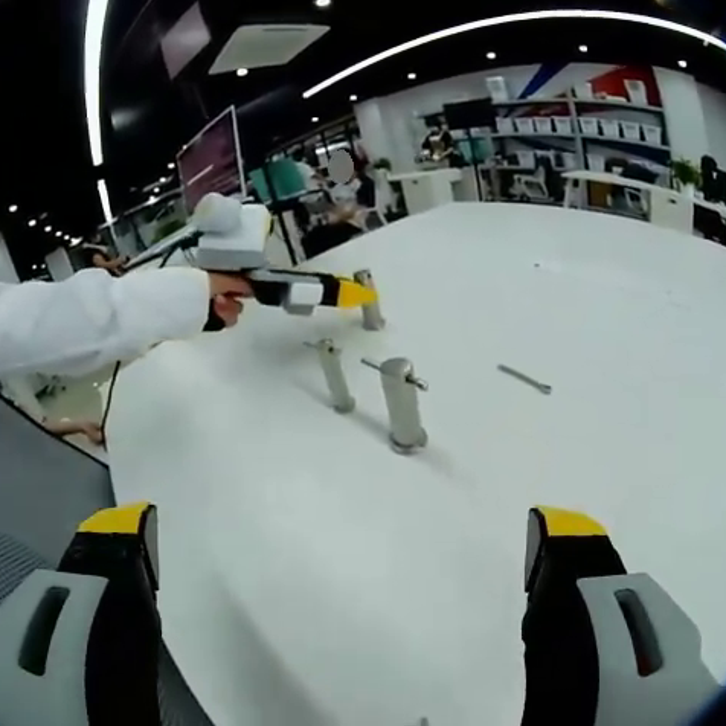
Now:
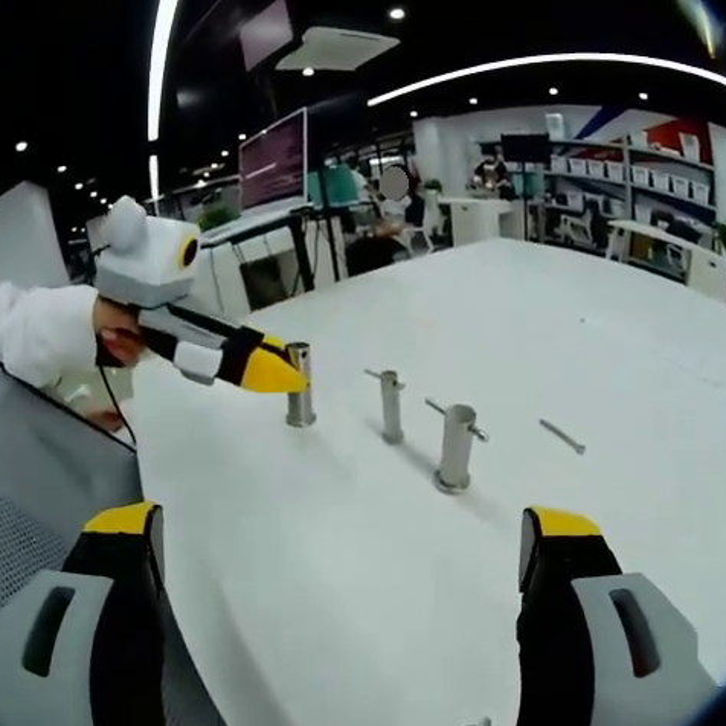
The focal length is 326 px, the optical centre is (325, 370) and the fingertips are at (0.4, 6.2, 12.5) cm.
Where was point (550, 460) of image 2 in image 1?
[512, 405]
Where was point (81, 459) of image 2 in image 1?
[59, 479]
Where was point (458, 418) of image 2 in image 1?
[395, 372]
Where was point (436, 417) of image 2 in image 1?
[374, 374]
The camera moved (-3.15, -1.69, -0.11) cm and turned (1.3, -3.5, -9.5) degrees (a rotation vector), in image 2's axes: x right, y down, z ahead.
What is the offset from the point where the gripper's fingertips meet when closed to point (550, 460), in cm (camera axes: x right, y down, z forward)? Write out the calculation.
Match in image 1: (512, 405)
Lens distortion: too large to triangulate
Depth by eye ~ 20.3 cm
Right of the camera ~ 17.5 cm
Down from the camera ~ 7.1 cm
From the fingertips = (right, down, depth) - fingertips = (17.5, 7.1, 20.3) - (0.4, 6.2, 12.5) = (17.1, 0.9, 7.8) cm
Would the fingertips close on that exact spot? no
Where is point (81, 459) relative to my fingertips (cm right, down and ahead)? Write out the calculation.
Match in image 1: (59, 479)
Lens distortion: too large to triangulate
Depth by eye ~ 22.9 cm
Right of the camera ~ -22.4 cm
Down from the camera ~ 8.2 cm
From the fingertips = (right, down, depth) - fingertips = (-22.4, 8.2, 22.9) - (0.4, 6.2, 12.5) = (-22.8, 2.0, 10.4) cm
Would the fingertips close on that exact spot? no
